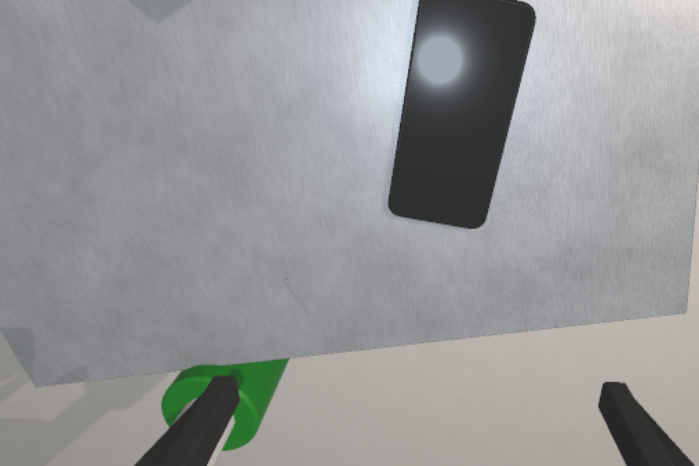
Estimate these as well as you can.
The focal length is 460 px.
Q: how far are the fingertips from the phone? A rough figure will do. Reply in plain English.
Estimated at 230 mm.
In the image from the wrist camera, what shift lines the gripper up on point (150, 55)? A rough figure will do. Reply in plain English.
The move is 185 mm left and 84 mm up.
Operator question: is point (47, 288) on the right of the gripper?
No.
